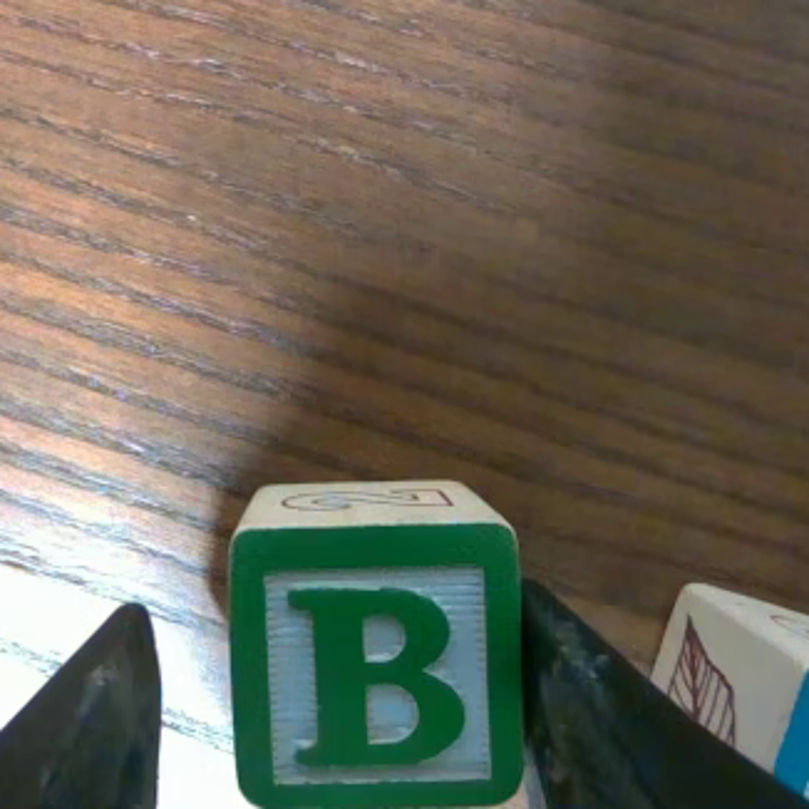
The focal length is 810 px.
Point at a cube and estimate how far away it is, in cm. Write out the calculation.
Location: (375, 572)
Edges: (231, 648), (516, 642)
Apparent span = √((516 - 231)² + (648 - 642)²) = 285 px
Real span ≈ 2.9 cm
Distance from the camera = focal length × real span / apparent span = 810 × 2.9 / 285 = 8.2 cm
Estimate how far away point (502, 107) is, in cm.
11.2
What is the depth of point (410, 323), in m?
0.113
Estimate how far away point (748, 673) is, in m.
0.092
